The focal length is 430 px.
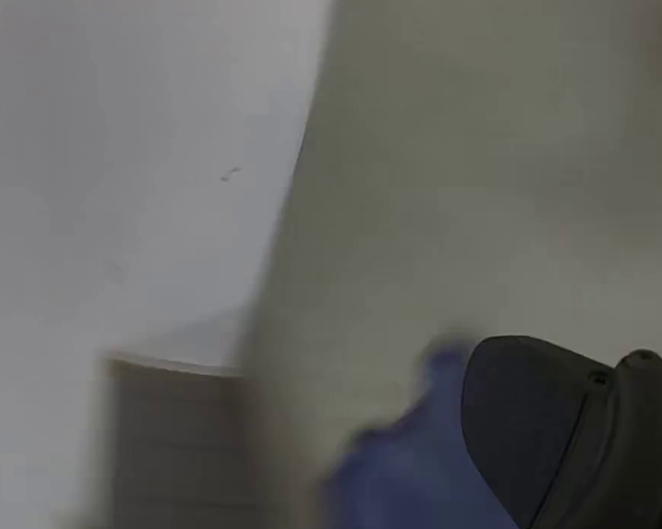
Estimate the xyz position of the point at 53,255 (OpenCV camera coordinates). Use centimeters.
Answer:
(-72.1, 1.2, 98.5)

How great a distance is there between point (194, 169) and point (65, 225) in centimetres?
37.4

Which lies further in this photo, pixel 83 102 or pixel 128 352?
pixel 128 352

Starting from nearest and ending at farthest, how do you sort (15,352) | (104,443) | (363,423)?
1. (363,423)
2. (104,443)
3. (15,352)

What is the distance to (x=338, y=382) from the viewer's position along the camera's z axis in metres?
0.754

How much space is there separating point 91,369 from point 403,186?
1076mm

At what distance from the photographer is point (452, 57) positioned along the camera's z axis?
0.570m

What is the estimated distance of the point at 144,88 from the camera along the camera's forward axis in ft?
2.923

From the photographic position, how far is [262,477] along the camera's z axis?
2.893 feet

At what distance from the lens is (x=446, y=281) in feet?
1.867

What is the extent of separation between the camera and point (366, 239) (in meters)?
0.758

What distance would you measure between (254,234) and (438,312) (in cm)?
71.0

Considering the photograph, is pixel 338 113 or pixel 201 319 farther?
pixel 201 319

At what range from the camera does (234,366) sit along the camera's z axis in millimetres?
1206

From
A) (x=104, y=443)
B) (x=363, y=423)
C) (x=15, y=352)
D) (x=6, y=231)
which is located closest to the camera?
(x=363, y=423)

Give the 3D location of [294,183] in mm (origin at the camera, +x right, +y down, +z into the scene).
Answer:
(-92, -204, 1081)

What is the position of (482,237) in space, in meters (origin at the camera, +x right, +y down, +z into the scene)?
(0.186, -0.025, 0.522)

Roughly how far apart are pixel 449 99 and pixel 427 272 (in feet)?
0.797

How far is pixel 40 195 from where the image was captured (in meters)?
0.903

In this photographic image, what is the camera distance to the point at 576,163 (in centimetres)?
40.2

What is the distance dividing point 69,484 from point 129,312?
35.89 inches

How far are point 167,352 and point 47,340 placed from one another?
36.6 centimetres

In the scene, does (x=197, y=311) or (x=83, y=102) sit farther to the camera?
(x=197, y=311)
